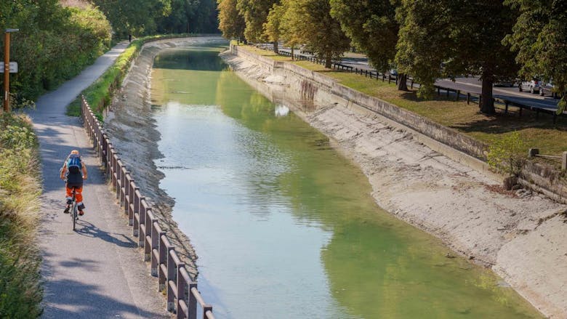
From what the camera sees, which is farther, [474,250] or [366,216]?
[366,216]

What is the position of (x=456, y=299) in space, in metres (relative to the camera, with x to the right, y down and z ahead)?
(4.55, 3.68, 21.02)

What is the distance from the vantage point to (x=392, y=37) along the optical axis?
49.4m

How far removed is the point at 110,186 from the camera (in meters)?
24.0

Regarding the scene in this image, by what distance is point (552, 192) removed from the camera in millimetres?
26141

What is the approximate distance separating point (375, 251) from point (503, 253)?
13.3ft

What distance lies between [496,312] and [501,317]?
0.26 m

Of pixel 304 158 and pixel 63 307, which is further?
pixel 304 158

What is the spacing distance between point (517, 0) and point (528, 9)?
56 cm

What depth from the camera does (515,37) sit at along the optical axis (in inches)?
1096

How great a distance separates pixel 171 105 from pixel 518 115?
31.9m

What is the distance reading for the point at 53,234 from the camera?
1848 cm

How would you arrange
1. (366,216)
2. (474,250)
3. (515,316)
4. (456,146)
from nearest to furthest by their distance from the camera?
1. (515,316)
2. (474,250)
3. (366,216)
4. (456,146)

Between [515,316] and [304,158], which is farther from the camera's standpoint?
[304,158]

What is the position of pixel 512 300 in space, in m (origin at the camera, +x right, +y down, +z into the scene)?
(5.94, 3.66, 20.72)

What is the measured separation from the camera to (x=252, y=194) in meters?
32.2

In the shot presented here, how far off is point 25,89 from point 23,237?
27.9 metres

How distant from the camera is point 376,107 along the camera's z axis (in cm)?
4912

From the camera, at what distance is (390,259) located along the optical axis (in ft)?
80.7

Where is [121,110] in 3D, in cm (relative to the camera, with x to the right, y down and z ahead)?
(-998, -304, 4900)

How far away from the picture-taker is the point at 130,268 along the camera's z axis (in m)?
16.5

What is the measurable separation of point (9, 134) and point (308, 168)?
16357mm

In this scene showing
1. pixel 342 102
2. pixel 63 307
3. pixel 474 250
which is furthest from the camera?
pixel 342 102
